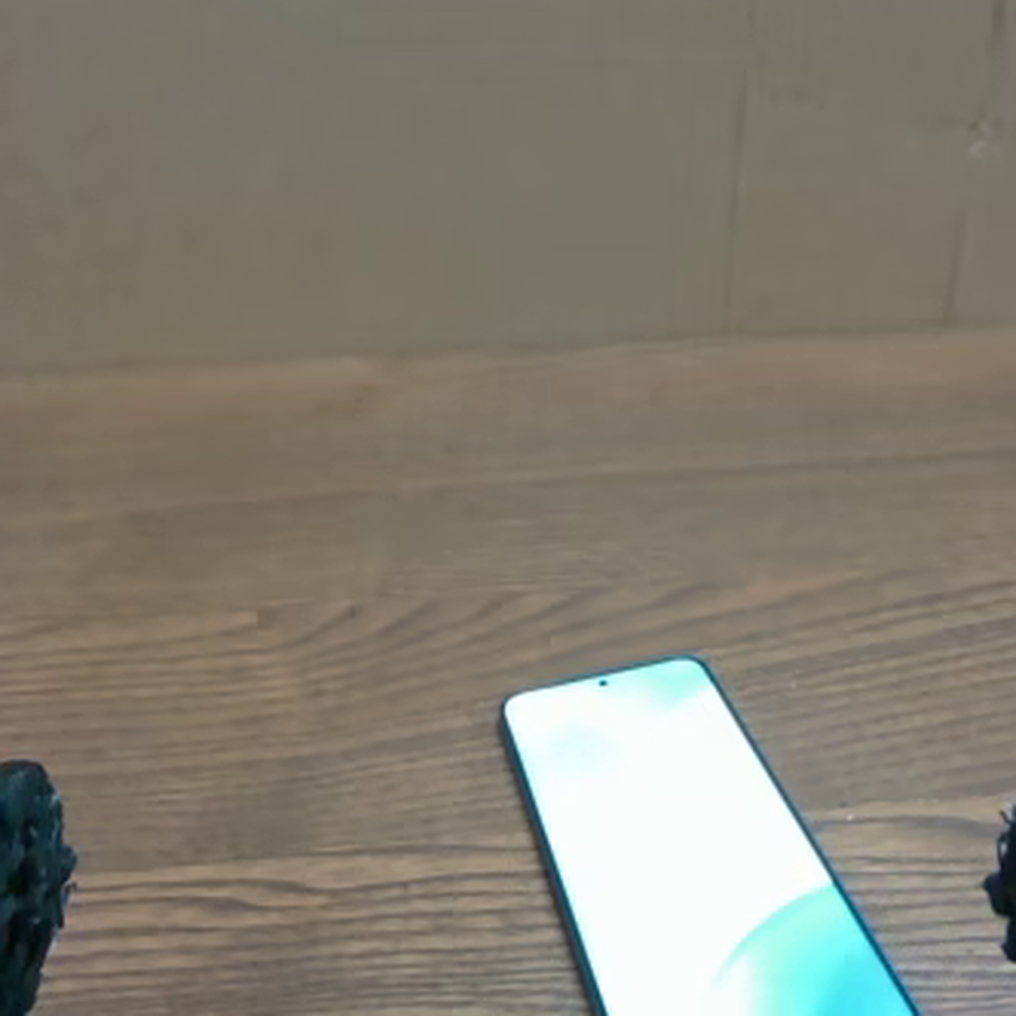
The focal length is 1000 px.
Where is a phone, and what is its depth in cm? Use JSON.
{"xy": [717, 928], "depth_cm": 26.4}
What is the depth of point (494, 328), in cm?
62.1
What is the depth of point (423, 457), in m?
0.508
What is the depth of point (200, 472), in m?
0.501
